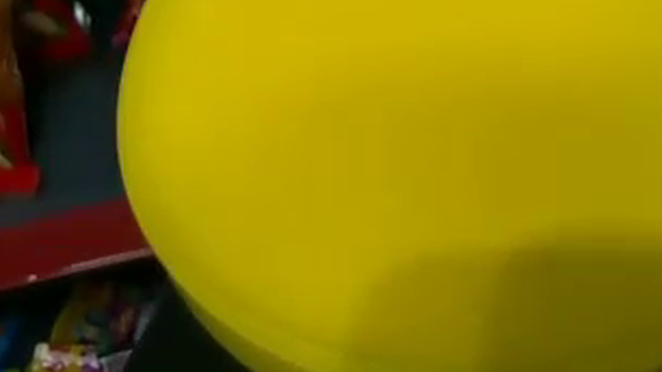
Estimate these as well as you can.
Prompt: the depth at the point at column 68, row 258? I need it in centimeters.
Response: 45.8 centimeters

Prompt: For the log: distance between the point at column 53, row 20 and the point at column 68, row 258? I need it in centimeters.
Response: 21.4 centimeters

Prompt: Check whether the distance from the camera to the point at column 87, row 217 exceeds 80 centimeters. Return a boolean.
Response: false

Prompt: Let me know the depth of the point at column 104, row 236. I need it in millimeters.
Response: 450 millimeters

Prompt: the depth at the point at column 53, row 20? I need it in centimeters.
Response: 56.6 centimeters

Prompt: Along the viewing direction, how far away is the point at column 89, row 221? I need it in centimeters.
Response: 44.8 centimeters

